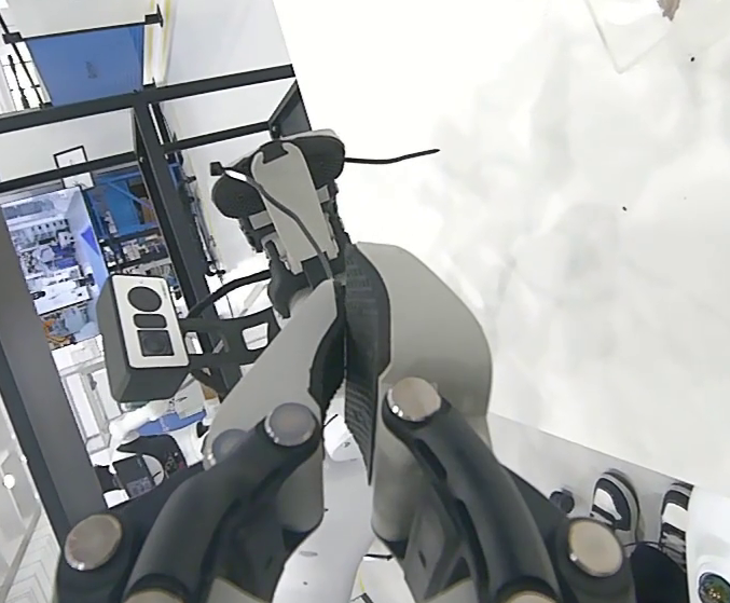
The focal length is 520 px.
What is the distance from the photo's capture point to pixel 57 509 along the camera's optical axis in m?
0.879

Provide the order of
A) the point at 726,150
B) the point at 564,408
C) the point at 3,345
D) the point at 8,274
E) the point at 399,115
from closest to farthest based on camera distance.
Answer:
1. the point at 726,150
2. the point at 564,408
3. the point at 399,115
4. the point at 3,345
5. the point at 8,274

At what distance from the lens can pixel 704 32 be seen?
204 millimetres

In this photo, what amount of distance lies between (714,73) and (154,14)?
4.174 m

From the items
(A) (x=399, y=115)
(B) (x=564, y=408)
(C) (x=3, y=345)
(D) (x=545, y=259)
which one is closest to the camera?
(D) (x=545, y=259)

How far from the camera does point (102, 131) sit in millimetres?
3699

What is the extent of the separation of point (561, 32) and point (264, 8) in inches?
86.72

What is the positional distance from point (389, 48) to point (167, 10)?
405.5 cm

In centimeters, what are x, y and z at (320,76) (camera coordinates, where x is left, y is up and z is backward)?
(5.4, 22.7, -52.7)

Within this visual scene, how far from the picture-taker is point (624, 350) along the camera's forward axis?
306 mm

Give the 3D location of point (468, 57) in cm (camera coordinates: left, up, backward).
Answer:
(-6.5, 15.6, -33.4)

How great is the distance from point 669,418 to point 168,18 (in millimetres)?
4337

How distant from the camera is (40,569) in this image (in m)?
4.662

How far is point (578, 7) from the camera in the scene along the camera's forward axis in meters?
0.251

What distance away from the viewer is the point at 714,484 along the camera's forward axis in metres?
0.286

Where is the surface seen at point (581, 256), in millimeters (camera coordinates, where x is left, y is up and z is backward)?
(-125, 22, -311)

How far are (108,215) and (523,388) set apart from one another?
415.9 cm

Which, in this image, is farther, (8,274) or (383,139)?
(8,274)

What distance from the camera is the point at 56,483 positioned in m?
0.887

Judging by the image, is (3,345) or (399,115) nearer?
(399,115)

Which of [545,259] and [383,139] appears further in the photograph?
[383,139]

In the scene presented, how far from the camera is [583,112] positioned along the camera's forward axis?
0.893ft

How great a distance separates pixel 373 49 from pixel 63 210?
4.132 meters
